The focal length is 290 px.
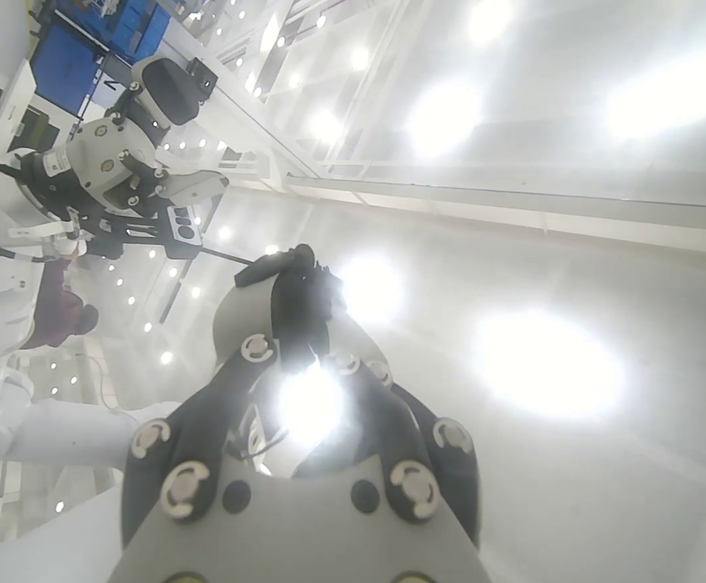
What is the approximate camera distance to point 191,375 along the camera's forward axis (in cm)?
416.0

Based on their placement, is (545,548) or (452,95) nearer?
(545,548)

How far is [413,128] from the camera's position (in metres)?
3.25

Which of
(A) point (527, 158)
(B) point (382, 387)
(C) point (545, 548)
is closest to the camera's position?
(B) point (382, 387)

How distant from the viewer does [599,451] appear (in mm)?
1945

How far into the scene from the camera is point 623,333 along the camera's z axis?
2.06 meters

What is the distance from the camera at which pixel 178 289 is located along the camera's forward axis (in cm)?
509.4

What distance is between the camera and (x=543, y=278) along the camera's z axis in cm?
242.3

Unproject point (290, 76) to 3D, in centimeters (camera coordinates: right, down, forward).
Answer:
(-112.3, -370.7, 493.6)

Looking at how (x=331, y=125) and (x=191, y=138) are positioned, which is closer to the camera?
(x=331, y=125)

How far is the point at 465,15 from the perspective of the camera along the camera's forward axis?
328.7 cm

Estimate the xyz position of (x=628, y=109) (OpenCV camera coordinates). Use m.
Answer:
(1.694, -1.149, 2.150)

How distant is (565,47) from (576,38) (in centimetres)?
8.2

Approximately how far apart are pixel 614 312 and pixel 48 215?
266.0 cm

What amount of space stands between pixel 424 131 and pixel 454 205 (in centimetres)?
107.4

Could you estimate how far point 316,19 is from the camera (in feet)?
15.97

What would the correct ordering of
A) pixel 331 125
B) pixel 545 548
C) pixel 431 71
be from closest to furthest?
pixel 545 548
pixel 431 71
pixel 331 125

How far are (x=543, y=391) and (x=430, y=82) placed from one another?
3.12 metres

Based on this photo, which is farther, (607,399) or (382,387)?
(607,399)

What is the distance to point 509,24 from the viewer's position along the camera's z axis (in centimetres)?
305.7

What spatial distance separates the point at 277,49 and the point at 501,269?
5534 mm

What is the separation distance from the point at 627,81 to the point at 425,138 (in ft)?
4.57

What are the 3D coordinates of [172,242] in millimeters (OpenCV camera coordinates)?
(-167, -45, 248)
